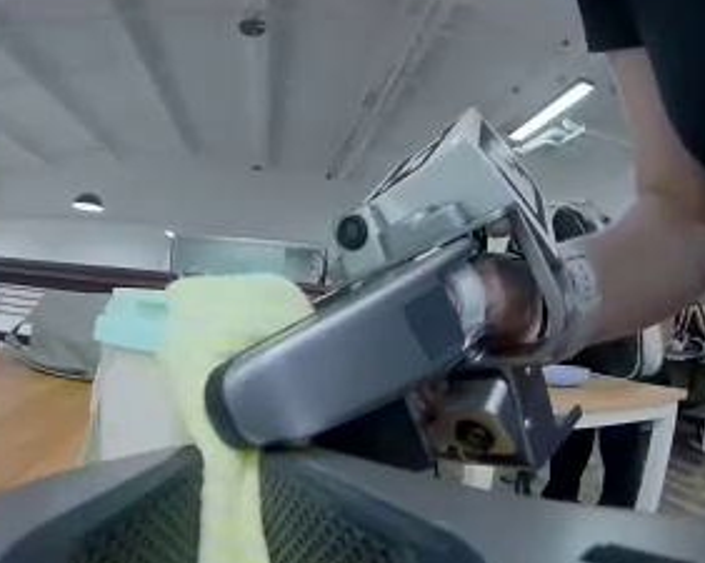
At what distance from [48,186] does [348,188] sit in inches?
200.91

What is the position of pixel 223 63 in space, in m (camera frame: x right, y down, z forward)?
(-1.318, -2.444, 3.631)

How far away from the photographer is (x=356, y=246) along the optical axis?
0.187 m

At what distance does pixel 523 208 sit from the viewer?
153 mm

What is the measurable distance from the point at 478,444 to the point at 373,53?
13.719 ft

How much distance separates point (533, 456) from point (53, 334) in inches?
30.91

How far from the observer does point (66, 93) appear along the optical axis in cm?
356.1

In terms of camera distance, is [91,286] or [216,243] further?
[216,243]

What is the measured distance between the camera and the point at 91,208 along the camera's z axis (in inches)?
191.11

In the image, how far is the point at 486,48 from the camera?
3.394 metres

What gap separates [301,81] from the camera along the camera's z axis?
4.057 m

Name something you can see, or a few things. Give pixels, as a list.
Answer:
- yellow cloth (231, 544)

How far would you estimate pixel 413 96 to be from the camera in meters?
4.245

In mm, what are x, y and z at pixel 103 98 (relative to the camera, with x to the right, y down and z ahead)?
(-3157, -2459, 3894)

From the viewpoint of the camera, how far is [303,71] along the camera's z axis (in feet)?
12.664

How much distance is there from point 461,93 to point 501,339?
4720 millimetres

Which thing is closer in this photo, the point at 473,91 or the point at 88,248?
the point at 473,91

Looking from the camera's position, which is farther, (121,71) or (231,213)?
(231,213)
